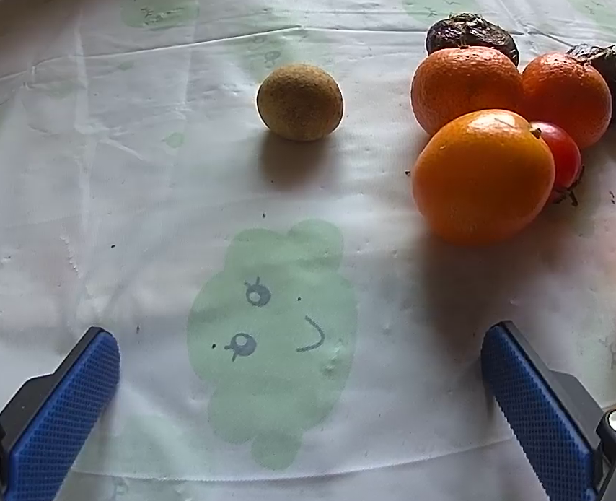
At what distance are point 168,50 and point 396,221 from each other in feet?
0.42

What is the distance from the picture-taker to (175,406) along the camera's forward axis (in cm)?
10.8

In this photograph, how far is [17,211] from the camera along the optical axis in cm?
13.7

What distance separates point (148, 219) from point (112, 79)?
80mm

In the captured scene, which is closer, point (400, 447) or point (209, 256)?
point (400, 447)

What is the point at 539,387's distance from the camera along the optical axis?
0.08m

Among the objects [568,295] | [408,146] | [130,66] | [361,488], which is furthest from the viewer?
[130,66]

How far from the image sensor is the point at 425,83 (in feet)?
0.43

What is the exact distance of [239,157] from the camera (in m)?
0.15

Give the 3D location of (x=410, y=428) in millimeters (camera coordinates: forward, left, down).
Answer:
(106, -26, 46)

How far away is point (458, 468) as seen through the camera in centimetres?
10.0

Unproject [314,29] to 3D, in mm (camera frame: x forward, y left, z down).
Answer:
(185, -3, -101)

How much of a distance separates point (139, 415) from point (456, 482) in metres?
0.08

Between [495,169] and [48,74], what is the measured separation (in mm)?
197

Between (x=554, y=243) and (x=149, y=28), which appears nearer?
(x=554, y=243)

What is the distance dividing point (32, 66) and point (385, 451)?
225 millimetres

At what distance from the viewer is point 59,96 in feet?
0.55

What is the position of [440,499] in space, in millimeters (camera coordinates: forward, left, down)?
(96, -33, 64)

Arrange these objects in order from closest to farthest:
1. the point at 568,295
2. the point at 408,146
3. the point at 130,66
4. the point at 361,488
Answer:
the point at 361,488 < the point at 568,295 < the point at 408,146 < the point at 130,66

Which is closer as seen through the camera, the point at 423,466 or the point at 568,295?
the point at 423,466

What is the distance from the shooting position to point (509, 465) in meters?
0.10

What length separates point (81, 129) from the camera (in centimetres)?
15.6

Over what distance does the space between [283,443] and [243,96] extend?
0.12m
